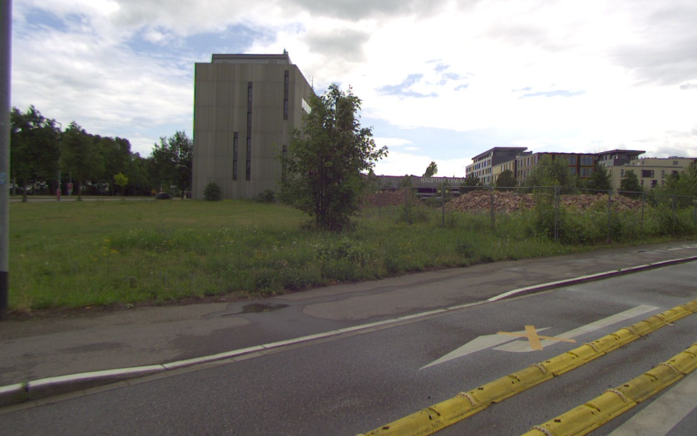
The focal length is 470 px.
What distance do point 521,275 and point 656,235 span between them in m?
13.8

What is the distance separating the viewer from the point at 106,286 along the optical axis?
7051 mm

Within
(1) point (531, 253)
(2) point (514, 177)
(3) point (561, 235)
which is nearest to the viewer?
(1) point (531, 253)

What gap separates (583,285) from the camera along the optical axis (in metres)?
8.83

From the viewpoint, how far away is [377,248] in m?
11.6

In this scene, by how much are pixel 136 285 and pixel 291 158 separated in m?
10.5

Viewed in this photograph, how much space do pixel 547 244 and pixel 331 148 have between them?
321 inches

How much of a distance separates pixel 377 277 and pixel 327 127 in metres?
8.64

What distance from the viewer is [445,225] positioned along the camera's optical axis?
809 inches

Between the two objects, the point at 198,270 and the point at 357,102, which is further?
the point at 357,102

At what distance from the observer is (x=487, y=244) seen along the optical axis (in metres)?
14.2

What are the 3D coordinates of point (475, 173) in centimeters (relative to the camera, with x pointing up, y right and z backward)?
(707, 2127, -7720)

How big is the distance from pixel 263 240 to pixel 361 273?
4941mm

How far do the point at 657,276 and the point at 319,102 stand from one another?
1124cm

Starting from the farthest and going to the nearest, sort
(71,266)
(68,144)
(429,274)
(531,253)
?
(68,144) → (531,253) → (429,274) → (71,266)

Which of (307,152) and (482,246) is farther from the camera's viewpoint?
(307,152)

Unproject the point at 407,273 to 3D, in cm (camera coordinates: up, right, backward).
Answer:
(-107, 119, -931)

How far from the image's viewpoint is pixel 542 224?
15224 mm

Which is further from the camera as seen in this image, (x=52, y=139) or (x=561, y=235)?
(x=52, y=139)

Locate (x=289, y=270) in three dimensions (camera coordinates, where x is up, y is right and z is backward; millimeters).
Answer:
(-850, -993, -8065)

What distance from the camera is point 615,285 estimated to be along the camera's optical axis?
884 centimetres

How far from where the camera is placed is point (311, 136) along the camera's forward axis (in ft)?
58.4

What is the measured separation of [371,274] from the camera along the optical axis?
8862 mm
